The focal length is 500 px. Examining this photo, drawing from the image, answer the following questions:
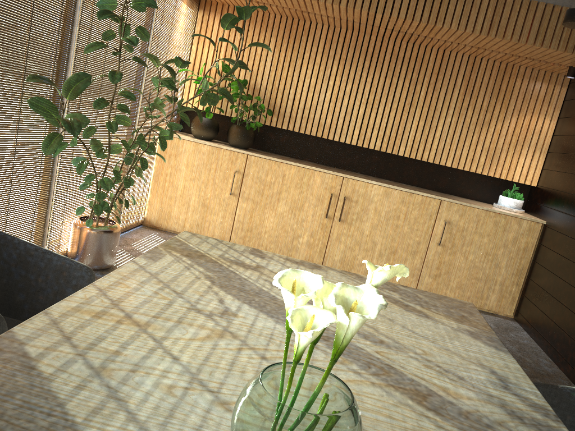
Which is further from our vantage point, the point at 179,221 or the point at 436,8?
the point at 179,221

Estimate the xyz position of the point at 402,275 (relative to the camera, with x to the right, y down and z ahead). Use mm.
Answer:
(271, 140, 1169)

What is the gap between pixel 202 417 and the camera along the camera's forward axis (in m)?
1.30

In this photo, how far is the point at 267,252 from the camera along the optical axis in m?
3.05

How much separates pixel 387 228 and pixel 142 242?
2.97 m

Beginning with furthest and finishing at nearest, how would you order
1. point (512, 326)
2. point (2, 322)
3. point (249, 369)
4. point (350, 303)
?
1. point (512, 326)
2. point (2, 322)
3. point (249, 369)
4. point (350, 303)

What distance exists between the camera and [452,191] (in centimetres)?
682

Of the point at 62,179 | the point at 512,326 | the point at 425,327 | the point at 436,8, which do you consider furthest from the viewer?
the point at 512,326

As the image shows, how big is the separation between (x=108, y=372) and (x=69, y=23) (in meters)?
3.54

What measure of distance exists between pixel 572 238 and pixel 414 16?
9.53 feet

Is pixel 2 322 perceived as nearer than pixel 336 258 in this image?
Yes

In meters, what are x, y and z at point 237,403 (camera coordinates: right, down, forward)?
(-0.11, 0.41, 1.09)

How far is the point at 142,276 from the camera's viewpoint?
220cm

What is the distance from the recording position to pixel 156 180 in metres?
6.47

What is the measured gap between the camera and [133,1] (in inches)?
145

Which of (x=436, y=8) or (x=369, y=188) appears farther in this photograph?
(x=369, y=188)

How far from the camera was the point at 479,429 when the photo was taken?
156 centimetres

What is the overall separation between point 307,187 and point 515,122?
2819 mm

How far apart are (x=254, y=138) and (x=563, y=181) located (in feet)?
12.3

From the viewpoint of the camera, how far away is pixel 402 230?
6.19 meters

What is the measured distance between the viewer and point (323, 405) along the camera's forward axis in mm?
1107

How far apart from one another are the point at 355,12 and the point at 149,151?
8.97ft

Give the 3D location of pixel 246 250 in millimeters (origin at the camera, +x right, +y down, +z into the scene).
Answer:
(-249, 209, 3009)
